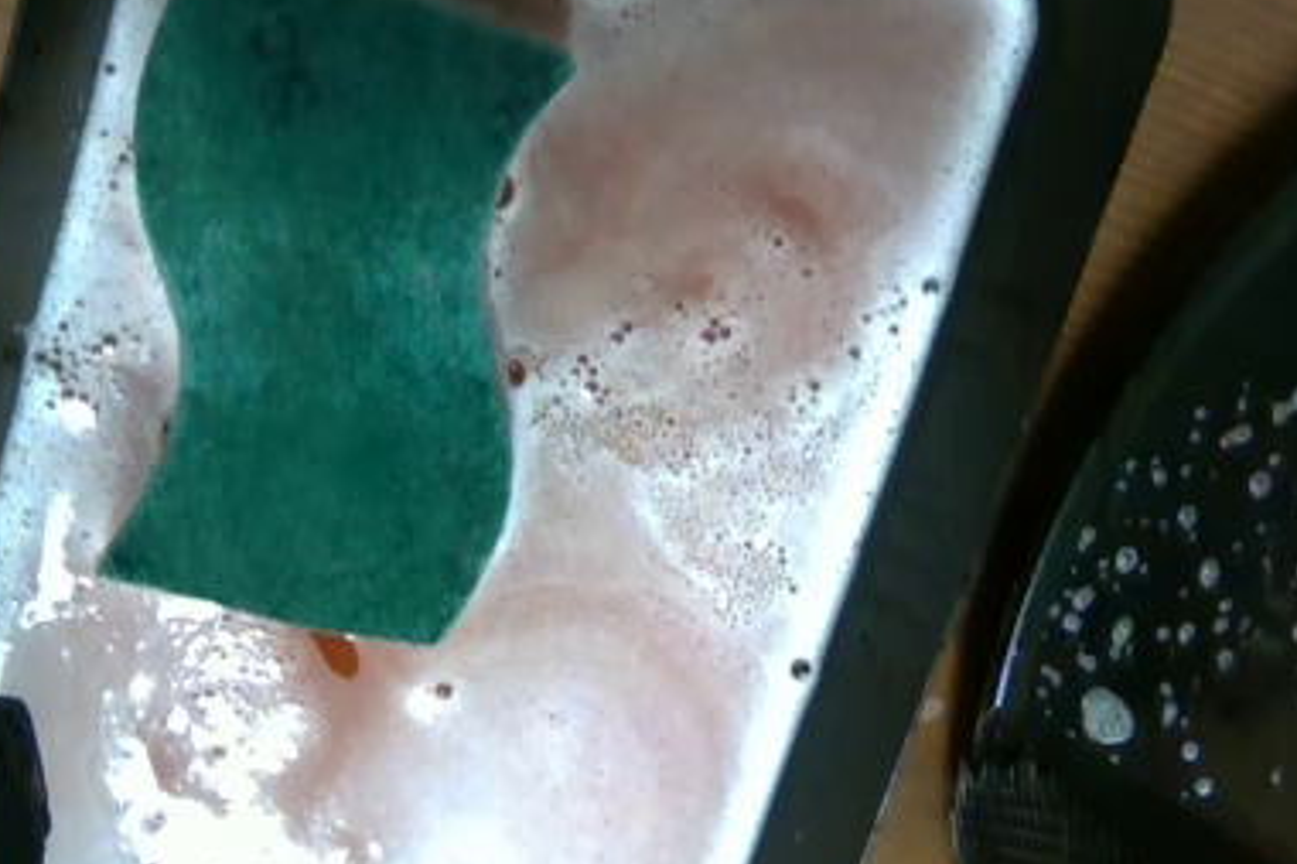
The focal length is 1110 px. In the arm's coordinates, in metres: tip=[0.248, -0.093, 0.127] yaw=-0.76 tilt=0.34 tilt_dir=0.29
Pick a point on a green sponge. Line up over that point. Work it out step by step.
Green sponge: at (339, 100)
Where the gripper would land: (389, 440)
Offset right in the image ≈ -0.009 m
Offset up in the image ≈ 0.063 m
Image right, in the arm's axes = (cos(yaw), sin(yaw)) = (cos(-0.76), sin(-0.76)) = (0.725, -0.689)
Image up, in the arm's axes = (-sin(yaw), cos(yaw)) = (0.689, 0.725)
Move = offset right × image right + offset up × image up = -0.009 × (0.725, -0.689) + 0.063 × (0.689, 0.725) = (0.037, 0.052) m
Target = tip + move = (0.248, -0.093) + (0.037, 0.052) = (0.285, -0.041) m
Length of the move = √(0.037² + 0.052²) = 0.064 m
Lined up before moving (within 0.02 m)? 0.064 ≥ 0.02, so no
